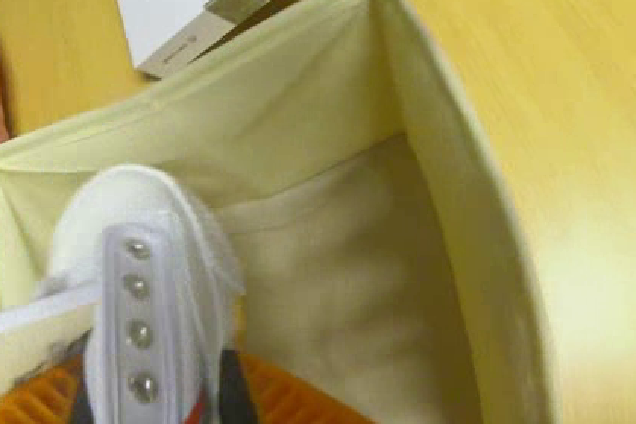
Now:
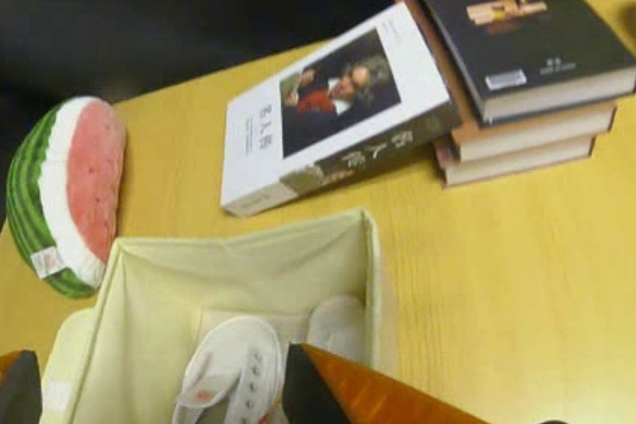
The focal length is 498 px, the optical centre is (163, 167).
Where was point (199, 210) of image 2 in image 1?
[106, 81]
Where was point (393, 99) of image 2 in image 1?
out of view
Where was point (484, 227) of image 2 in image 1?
[494, 20]
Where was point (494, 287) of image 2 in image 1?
[540, 90]
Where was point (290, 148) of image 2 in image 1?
out of view
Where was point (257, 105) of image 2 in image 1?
out of view
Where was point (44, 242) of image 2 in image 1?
out of view
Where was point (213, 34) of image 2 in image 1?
out of view
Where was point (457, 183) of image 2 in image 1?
out of view
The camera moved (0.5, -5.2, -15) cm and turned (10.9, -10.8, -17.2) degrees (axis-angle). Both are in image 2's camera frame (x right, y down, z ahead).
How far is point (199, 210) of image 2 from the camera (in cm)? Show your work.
In image 1: (106, 81)
Lens distortion: too large to triangulate
Depth by eye ≈ 60.3 cm
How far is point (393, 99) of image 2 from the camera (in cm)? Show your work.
In image 1: out of view, so can't triangulate
Depth by eye ≈ 41.7 cm
